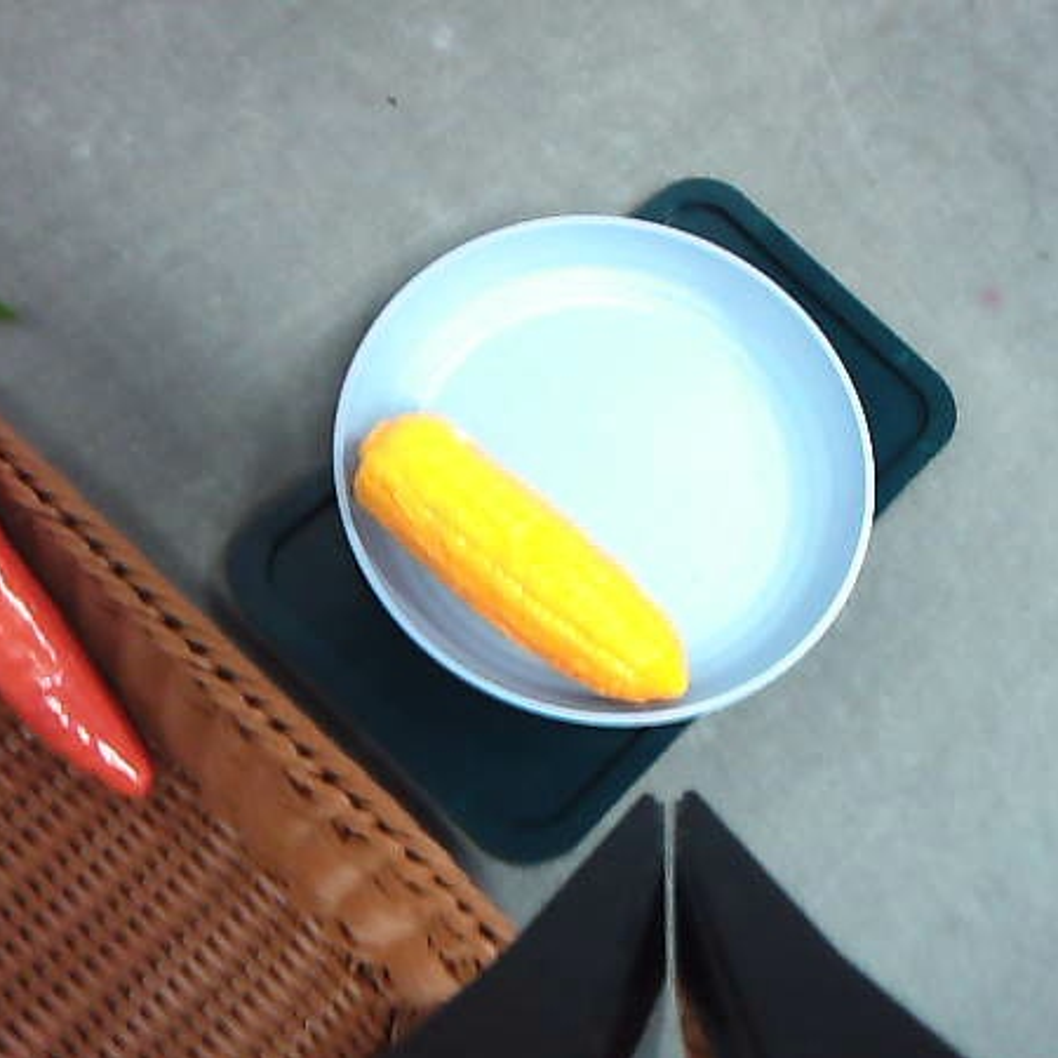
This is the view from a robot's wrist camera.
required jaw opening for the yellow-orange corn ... 1.7 in
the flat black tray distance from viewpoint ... 14.8 in
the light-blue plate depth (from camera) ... 17.3 in
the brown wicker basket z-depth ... 13.4 in
